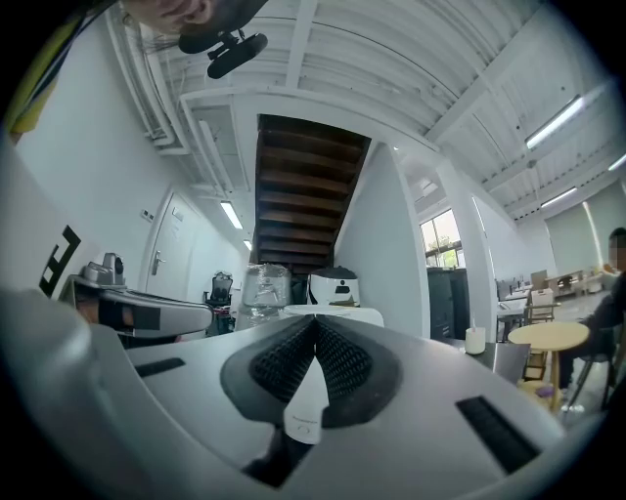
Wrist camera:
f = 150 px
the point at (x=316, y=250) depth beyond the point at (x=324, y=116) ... 1.45 m.
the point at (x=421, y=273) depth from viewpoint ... 0.96 m.
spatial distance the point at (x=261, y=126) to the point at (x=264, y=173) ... 0.57 m.
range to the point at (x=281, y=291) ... 1.50 m.
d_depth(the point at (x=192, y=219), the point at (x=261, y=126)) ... 1.00 m.
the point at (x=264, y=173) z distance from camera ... 1.72 m.
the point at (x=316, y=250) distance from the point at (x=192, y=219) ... 2.42 m.
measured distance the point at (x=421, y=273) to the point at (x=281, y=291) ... 1.30 m.
